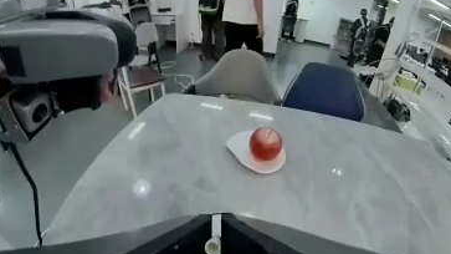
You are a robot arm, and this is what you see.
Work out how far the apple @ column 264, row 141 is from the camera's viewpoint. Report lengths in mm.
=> 424
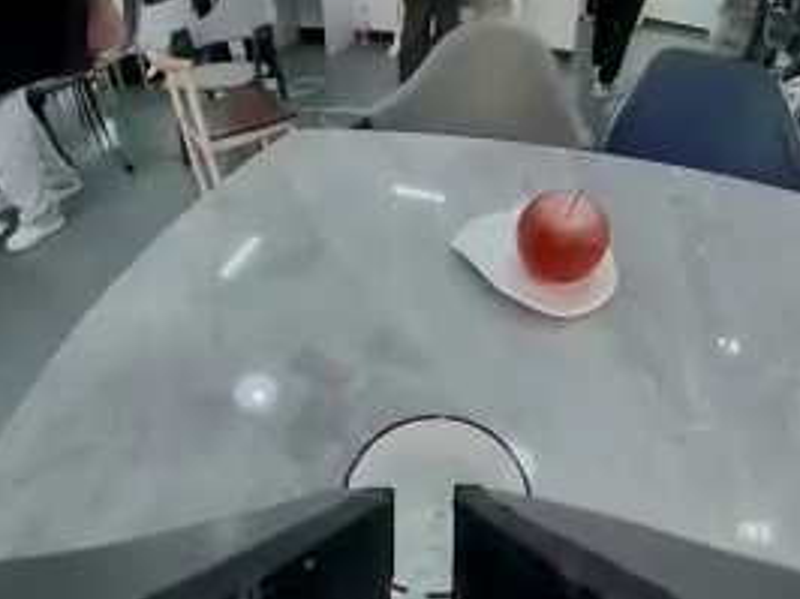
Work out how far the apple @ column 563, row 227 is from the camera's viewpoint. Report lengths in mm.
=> 362
